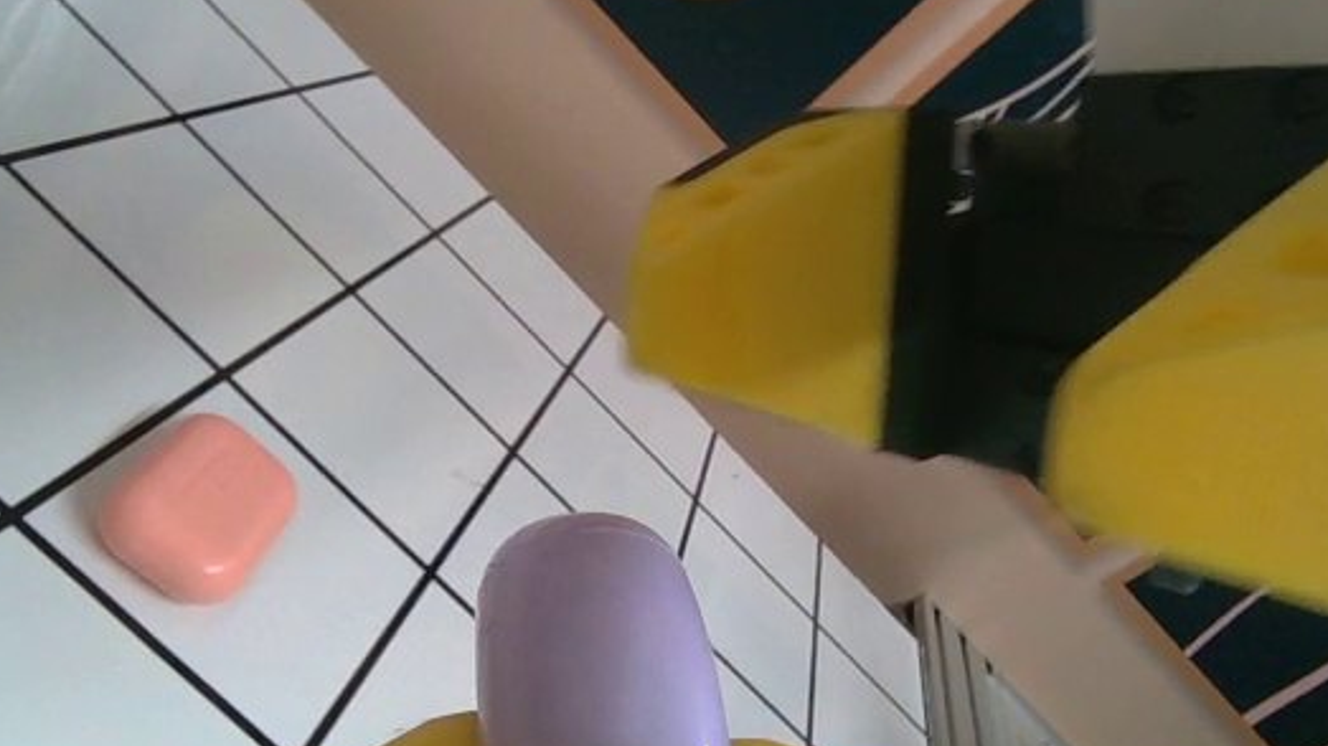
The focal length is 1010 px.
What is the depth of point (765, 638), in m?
0.514
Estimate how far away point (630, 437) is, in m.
0.541
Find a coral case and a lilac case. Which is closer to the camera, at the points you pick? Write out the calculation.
Coral case: pixel (194, 508), depth ~ 27.7 cm
Lilac case: pixel (590, 668), depth ~ 7.5 cm
Comparison: 7.5 < 27.7
Closer to the camera: lilac case
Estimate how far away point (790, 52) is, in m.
0.609
